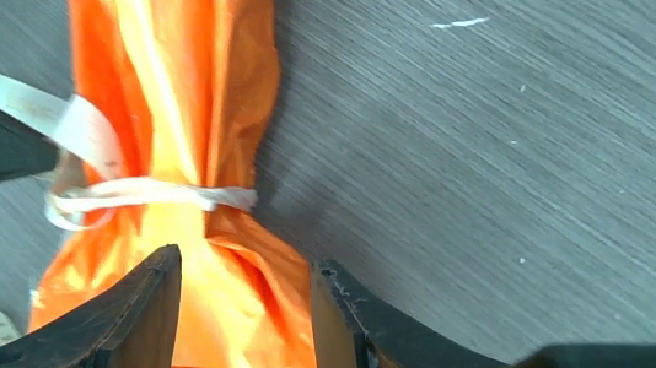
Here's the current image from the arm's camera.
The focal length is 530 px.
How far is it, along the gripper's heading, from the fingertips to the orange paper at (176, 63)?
around 9.8 cm
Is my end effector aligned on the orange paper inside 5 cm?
yes
